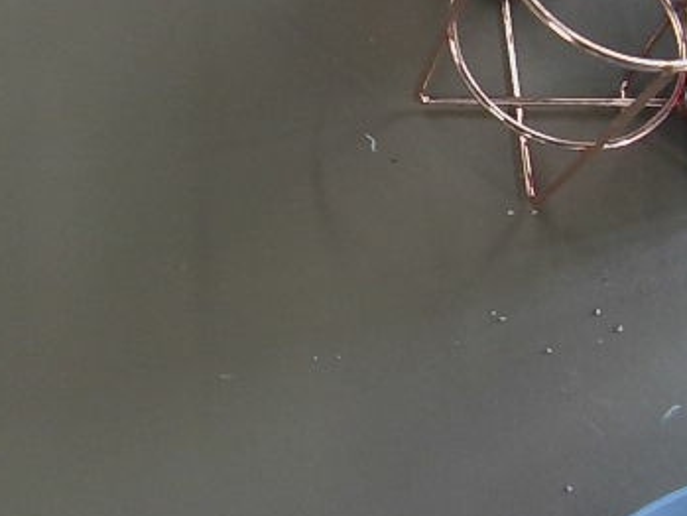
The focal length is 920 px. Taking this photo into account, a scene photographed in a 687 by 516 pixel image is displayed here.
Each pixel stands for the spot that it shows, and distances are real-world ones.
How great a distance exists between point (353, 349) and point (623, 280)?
10.8cm

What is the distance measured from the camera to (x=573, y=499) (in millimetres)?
327

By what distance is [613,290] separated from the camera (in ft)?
1.147

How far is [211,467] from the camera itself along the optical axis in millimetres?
313

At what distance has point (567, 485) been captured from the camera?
1.077 feet

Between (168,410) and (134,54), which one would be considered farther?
(134,54)

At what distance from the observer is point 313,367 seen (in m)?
0.326

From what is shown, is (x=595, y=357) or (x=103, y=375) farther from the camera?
(x=595, y=357)

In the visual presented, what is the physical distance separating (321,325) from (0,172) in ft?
0.420

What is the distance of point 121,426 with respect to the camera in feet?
1.025

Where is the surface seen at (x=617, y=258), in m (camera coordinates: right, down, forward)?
(0.106, 0.000, 0.353)

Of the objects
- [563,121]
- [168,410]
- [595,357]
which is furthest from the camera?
[563,121]

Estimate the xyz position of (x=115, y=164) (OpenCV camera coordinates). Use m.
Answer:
(-0.084, -0.034, 0.337)

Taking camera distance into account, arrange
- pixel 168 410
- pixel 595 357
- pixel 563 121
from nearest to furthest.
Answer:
pixel 168 410, pixel 595 357, pixel 563 121

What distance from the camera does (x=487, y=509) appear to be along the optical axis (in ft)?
1.056

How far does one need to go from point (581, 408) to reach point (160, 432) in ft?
0.490

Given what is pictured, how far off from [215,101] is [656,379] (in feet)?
0.643

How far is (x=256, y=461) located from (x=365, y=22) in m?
0.176

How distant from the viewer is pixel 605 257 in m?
0.353

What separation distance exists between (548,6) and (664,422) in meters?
0.175

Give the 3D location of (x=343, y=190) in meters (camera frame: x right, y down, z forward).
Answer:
(0.000, -0.026, 0.346)

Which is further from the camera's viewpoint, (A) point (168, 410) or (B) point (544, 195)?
(B) point (544, 195)

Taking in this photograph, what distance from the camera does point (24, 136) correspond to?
1.098ft
